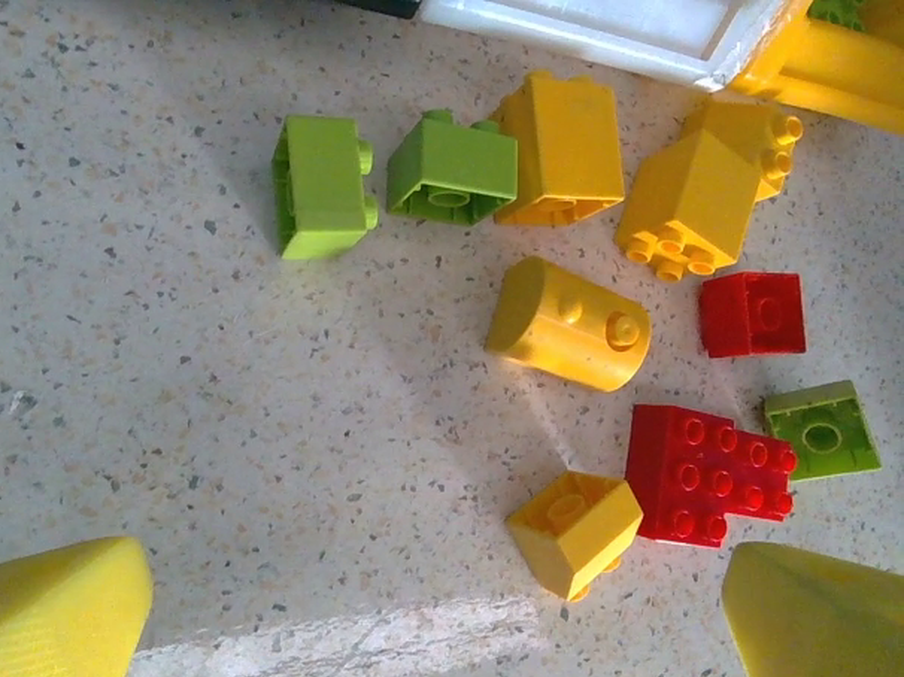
Operator: Which direction, left or right, in the image should the green brick at (451, 172) be carried to place it onto the light green lego at (822, 424)?
Robot: right
Operator: In a horizontally flipped copy of this photo, which side of the light green lego at (822, 424) would the green brick at (451, 172) be on: left or right?
Robot: right
